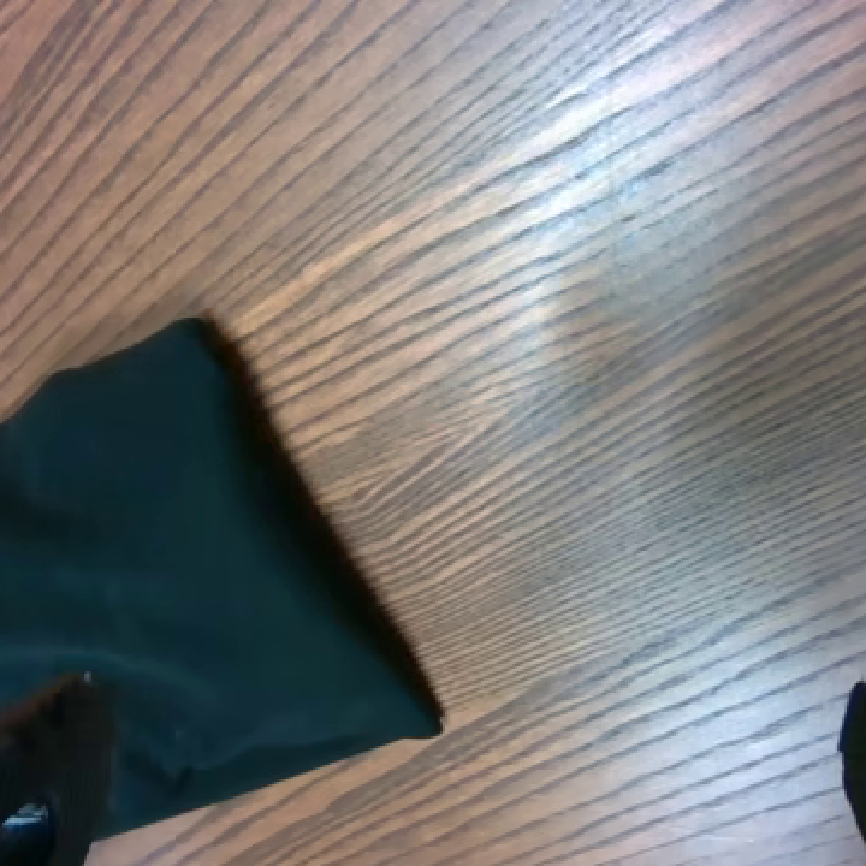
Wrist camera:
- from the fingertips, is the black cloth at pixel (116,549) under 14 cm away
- no
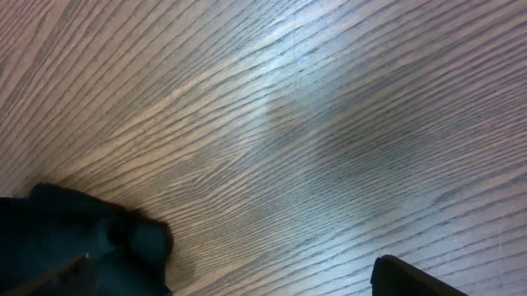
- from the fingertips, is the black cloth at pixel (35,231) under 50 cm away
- yes
